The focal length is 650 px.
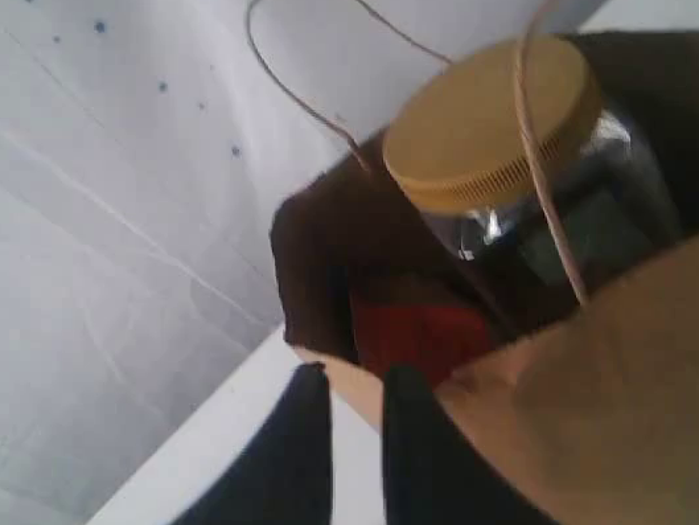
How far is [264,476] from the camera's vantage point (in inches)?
3.51

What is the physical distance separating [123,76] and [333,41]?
223mm

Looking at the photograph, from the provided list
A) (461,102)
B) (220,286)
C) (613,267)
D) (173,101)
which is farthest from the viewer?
(220,286)

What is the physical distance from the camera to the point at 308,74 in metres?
0.70

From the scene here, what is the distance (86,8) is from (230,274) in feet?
1.07

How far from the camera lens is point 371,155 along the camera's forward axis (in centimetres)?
33.3

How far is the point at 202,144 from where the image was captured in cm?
70.3

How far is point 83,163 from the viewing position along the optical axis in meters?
0.65

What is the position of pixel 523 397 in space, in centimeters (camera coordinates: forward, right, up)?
(20.9, 5.5, -4.3)

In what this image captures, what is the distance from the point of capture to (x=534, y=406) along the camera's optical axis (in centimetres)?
21.0

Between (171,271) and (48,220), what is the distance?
5.59 inches

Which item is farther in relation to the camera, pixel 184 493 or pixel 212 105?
pixel 212 105

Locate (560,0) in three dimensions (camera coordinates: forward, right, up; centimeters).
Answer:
(83.0, 27.1, 33.6)

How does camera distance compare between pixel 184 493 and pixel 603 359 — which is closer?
pixel 184 493

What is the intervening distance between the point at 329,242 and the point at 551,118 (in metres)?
0.14

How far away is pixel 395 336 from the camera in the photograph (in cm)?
34.2

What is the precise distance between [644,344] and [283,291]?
0.486ft

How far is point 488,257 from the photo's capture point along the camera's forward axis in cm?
28.0

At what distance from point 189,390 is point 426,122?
61.9 centimetres

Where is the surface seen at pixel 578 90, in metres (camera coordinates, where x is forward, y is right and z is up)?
(0.255, 0.090, 0.067)

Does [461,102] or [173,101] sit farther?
[173,101]

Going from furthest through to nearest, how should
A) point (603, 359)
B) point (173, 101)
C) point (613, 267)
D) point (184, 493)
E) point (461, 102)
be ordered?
point (173, 101) > point (613, 267) > point (461, 102) > point (603, 359) > point (184, 493)

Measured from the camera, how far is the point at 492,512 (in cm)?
7.6
